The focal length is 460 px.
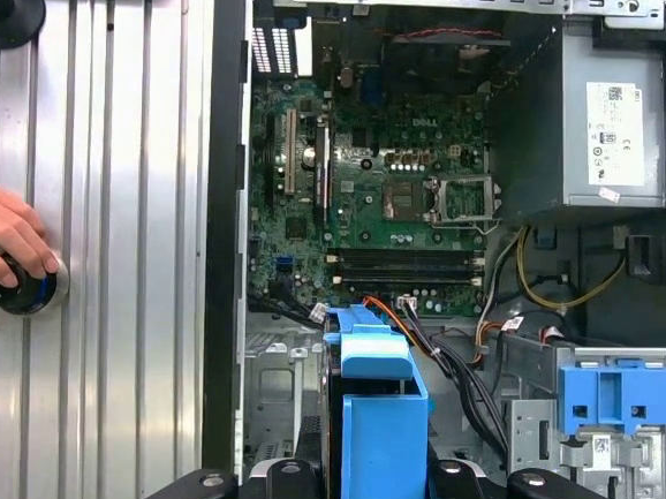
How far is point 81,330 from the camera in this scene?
18.78 inches

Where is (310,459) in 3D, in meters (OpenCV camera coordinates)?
(-0.006, 0.056, 0.120)

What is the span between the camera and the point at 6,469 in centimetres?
46.1

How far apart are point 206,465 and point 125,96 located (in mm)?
391

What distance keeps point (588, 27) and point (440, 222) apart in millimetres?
205

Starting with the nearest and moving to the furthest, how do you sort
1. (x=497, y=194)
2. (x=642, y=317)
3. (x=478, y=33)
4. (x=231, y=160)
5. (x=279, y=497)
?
(x=279, y=497), (x=231, y=160), (x=478, y=33), (x=642, y=317), (x=497, y=194)

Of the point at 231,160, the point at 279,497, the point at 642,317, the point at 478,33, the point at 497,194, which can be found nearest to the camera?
the point at 279,497

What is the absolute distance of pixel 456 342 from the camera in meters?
0.475

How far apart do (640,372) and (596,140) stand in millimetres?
172

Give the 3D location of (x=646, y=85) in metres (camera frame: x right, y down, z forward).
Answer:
(0.237, -0.124, 0.346)

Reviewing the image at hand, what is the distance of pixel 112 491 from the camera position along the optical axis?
46.5cm

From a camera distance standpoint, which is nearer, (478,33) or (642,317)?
(478,33)

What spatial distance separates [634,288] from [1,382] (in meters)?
0.616

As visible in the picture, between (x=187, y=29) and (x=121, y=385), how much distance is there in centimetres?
38.9

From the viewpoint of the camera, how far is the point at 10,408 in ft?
1.530

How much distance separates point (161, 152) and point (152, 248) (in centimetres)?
10.3

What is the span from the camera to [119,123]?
492 mm

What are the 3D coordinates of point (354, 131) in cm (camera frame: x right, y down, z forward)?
(2.2, -12.2, 47.9)

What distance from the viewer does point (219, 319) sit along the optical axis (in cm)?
30.8

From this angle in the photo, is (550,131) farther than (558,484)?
Yes

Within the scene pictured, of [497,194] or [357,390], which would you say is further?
[497,194]

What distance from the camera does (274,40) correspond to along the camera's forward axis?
40.5 cm

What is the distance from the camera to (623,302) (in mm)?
398
